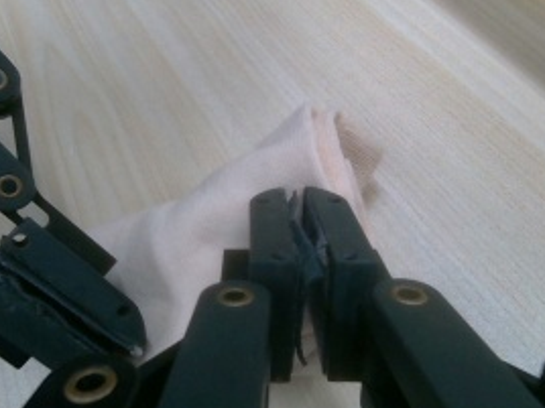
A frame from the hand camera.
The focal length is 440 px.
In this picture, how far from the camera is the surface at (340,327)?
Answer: 7.4cm
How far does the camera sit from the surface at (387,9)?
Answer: 17.8cm
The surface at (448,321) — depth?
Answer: 6.2cm
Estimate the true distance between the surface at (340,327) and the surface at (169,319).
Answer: 4.4cm
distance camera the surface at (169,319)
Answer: 10.0cm
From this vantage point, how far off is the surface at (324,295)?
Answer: 7.5cm
